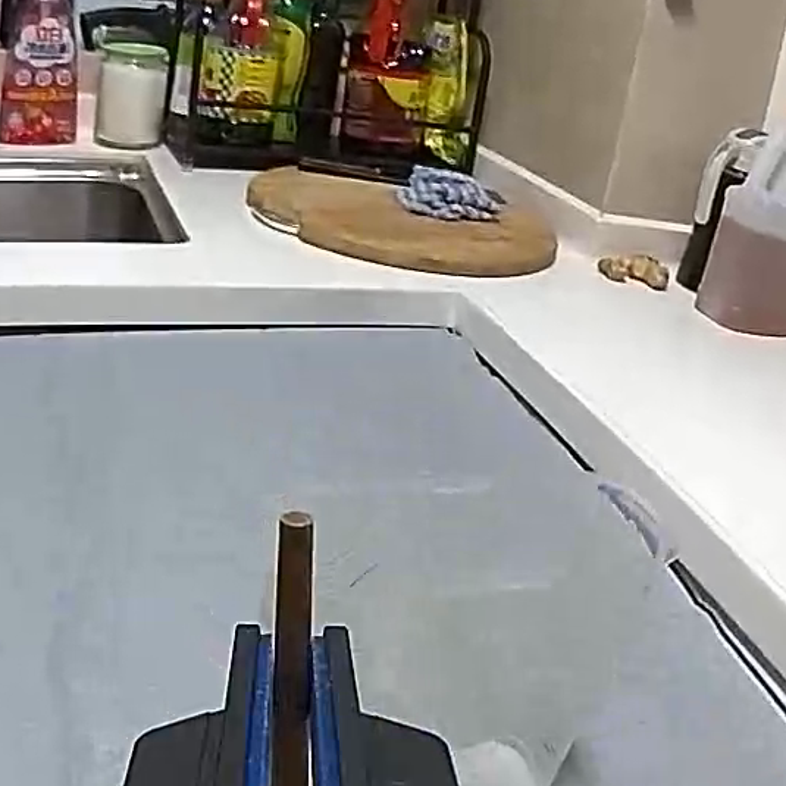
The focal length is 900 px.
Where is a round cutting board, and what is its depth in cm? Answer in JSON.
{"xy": [337, 215], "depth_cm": 92.6}
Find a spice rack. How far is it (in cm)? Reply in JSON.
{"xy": [329, 130], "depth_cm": 116.5}
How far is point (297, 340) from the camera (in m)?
0.78
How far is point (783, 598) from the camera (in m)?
0.45
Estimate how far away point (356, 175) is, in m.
1.08
